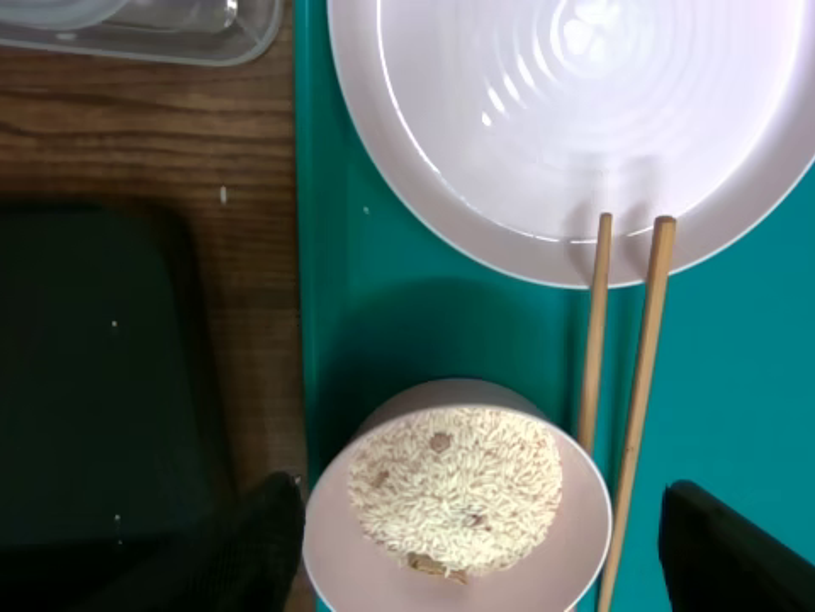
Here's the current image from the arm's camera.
Where would you grab the big white plate at (552, 111), its left or right side, to pull it out toward the nearest side edge of the image? Answer in JSON.
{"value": "right"}
Should someone behind the camera, looking the same way, grab the big white plate at (552, 111) with their right or left hand if they want to reach across their body? Answer in JSON.
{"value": "left"}
